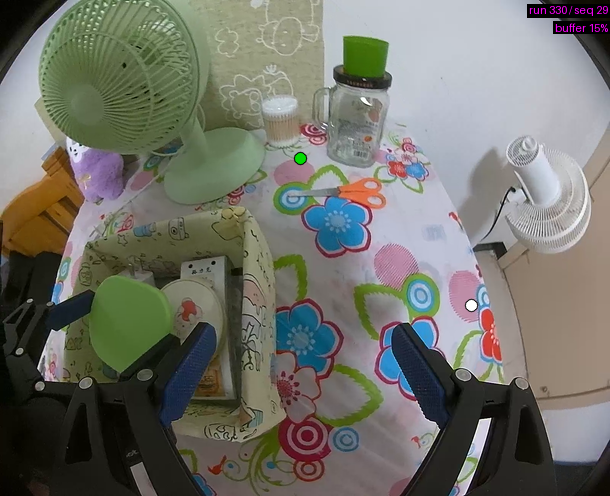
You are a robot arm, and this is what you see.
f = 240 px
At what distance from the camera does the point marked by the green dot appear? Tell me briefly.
Looks like 0.334 m.
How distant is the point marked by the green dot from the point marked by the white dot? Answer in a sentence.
I'd say 0.310 m.
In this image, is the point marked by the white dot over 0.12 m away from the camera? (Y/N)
Y
